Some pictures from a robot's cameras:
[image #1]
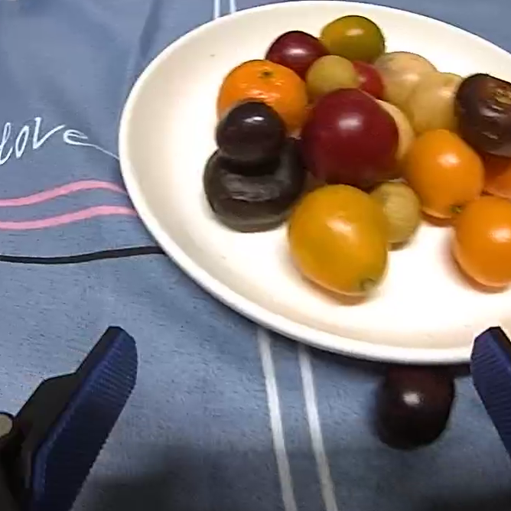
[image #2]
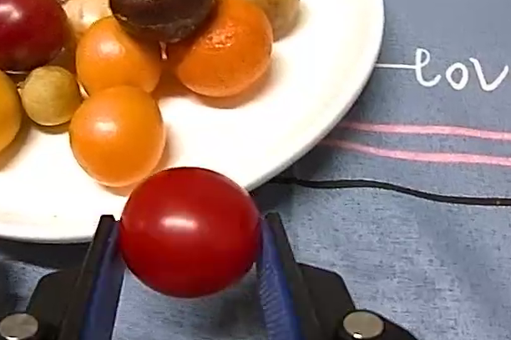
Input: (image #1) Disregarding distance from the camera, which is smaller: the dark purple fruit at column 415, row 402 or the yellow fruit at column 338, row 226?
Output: dark purple fruit
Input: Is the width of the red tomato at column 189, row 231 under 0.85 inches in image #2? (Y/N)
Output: N
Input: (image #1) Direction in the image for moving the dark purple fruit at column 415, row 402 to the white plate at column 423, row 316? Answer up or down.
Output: up
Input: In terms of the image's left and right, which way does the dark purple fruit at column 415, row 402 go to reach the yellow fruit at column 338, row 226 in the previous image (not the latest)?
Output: left
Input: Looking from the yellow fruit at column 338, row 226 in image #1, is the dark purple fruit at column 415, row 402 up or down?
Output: down
